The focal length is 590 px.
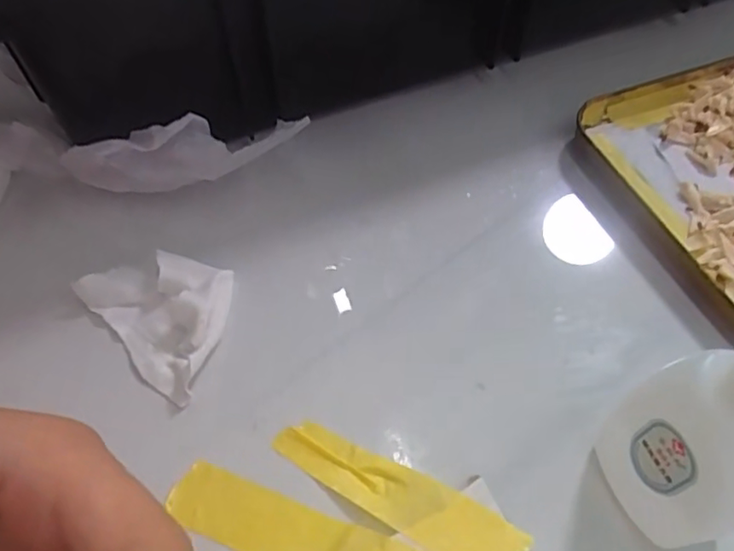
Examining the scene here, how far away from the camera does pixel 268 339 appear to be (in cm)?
22.3

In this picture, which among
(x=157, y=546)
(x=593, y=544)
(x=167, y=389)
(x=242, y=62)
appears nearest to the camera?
(x=157, y=546)

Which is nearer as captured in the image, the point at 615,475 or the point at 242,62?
the point at 615,475

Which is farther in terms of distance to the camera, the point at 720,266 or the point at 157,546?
the point at 720,266

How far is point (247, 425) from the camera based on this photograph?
0.203 m

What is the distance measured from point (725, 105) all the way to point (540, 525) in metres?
0.213

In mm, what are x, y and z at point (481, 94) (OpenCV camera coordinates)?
(60, -94, 306)

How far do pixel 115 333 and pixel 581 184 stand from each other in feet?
0.668

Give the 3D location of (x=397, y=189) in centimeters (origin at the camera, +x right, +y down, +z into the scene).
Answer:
(1.4, -3.9, 26.9)

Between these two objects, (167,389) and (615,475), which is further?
(167,389)

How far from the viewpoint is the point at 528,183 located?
26.6 cm

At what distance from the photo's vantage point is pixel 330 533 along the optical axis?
18.1 cm

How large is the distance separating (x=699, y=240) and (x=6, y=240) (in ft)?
0.931

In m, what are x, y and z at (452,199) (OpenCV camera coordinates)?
(0.038, -0.034, 0.263)

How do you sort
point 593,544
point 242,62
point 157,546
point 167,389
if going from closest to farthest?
point 157,546 < point 593,544 < point 167,389 < point 242,62

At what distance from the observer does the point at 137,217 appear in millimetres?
257

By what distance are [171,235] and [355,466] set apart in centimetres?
12.5

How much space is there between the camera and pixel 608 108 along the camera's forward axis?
0.280m

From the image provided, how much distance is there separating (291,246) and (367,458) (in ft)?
0.309

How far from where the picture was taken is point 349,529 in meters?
0.181

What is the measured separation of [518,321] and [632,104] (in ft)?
0.452

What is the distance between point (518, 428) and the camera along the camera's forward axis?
203 mm

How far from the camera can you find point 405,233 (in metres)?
0.252
